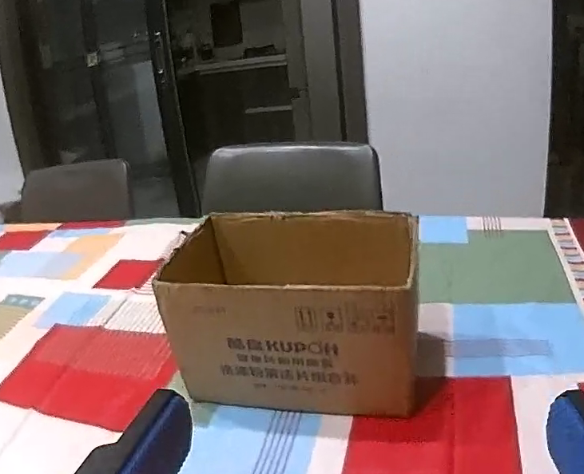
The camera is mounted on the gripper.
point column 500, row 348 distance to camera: 50.4 cm
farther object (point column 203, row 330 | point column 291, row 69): point column 291, row 69
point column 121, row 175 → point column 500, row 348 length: 87.3 cm
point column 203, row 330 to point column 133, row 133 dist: 170.5 cm
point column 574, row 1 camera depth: 292.9 cm
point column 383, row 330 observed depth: 39.3 cm
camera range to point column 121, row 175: 106.1 cm
